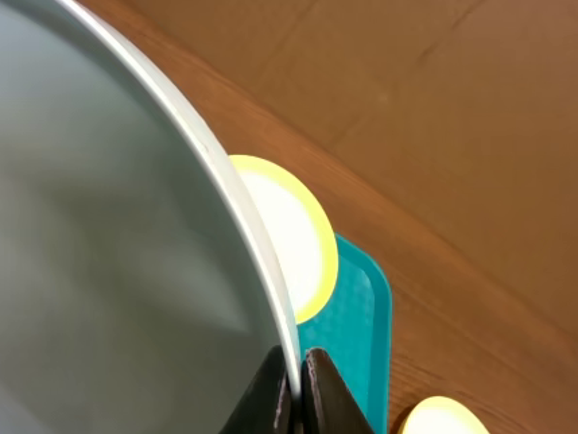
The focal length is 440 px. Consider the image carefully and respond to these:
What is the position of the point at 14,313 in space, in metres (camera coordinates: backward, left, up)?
(-0.120, 0.075, -0.026)

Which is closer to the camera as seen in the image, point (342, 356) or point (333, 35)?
point (342, 356)

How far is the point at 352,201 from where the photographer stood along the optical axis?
625 mm

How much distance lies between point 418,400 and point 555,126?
392 millimetres

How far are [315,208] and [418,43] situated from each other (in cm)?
23.7

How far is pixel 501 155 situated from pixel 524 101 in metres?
0.084

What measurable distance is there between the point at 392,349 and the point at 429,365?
6.3 cm

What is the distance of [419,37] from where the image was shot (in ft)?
1.705

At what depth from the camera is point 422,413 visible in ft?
1.524

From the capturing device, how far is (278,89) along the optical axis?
600 mm

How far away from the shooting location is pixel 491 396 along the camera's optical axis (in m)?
0.583

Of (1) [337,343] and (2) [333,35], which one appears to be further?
(2) [333,35]

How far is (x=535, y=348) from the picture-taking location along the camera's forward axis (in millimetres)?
723

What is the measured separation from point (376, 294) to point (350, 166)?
214mm

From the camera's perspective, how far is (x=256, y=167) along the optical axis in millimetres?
490

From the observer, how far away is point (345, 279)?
523mm

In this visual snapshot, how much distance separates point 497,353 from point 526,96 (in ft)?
1.222

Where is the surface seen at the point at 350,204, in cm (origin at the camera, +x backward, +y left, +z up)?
(-61.9, -8.8, 1.8)

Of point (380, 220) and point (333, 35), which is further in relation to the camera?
point (380, 220)

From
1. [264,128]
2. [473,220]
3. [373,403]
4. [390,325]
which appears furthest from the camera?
[473,220]

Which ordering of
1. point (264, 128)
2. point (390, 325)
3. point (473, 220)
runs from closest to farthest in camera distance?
point (390, 325) → point (264, 128) → point (473, 220)

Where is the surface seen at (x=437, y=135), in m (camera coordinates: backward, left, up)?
(-0.602, -0.206, 0.113)

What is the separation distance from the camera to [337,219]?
0.584 m
